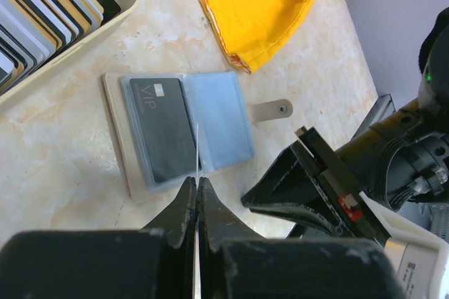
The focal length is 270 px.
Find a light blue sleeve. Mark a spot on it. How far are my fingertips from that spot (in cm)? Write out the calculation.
Where the fingertips would meet: pixel (197, 184), depth ≈ 14.9 cm
Light blue sleeve: pixel (222, 121), depth ≈ 27.6 cm
Ahead = object depth − fingertip depth = 27.6 − 14.9 = 12.7 cm
Right of the fingertips ≈ 2.6 cm
Down from the fingertips ≈ -4.8 cm
Total distance = √(ahead² + right² + down²) = √(12.7² + 2.6² + (-4.8)²) = 13.8 cm
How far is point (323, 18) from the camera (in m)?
0.49
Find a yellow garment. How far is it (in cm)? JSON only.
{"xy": [260, 24], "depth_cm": 34.1}
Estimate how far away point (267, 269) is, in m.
0.03
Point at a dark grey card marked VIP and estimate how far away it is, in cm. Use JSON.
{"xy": [163, 133], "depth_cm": 22.8}
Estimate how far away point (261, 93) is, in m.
0.34
